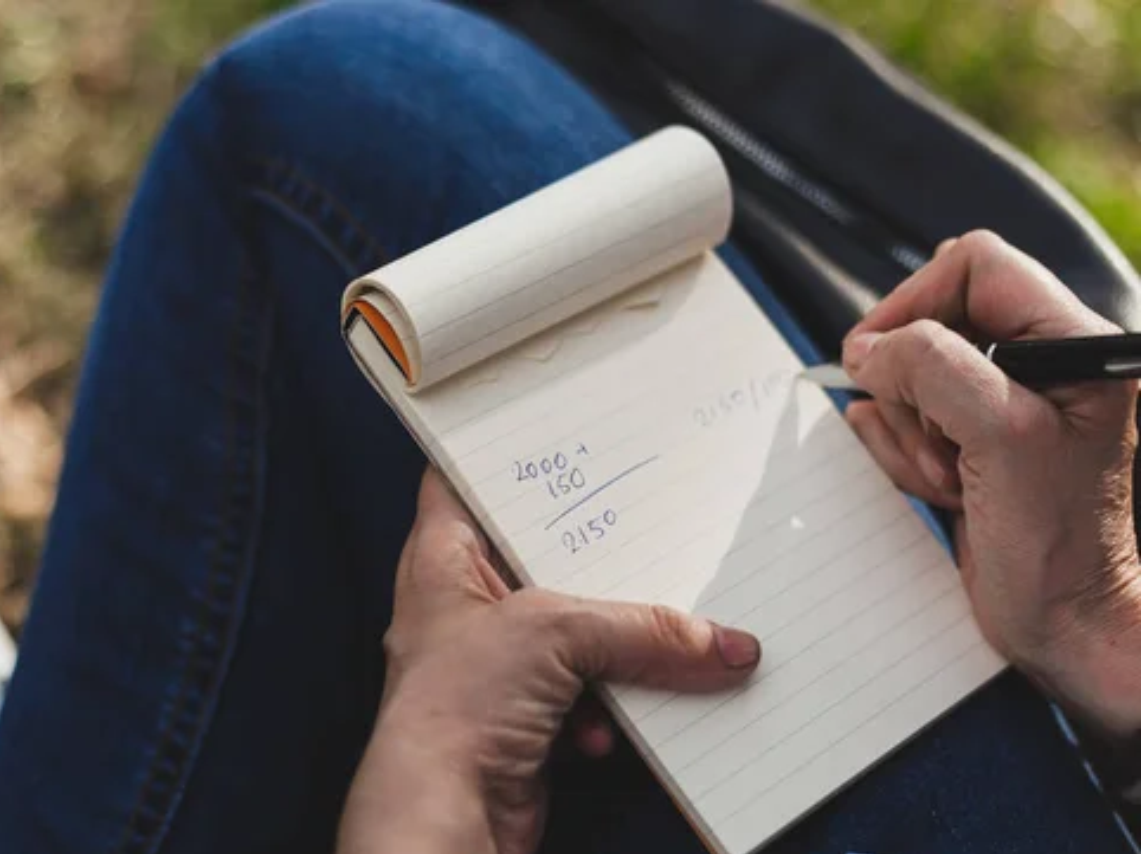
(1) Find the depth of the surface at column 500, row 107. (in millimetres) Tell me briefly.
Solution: It's 636 millimeters away.
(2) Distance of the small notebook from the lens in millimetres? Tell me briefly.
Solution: Estimated at 566 millimeters.
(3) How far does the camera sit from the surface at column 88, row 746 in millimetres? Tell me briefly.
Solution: About 620 millimeters.
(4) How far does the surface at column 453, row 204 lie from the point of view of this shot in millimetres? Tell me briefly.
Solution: It's 620 millimeters away.
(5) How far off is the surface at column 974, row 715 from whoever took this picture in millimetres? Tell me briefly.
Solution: The surface at column 974, row 715 sits about 574 millimeters away.
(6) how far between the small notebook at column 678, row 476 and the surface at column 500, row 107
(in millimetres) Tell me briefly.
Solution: Straight line: 144 millimeters.
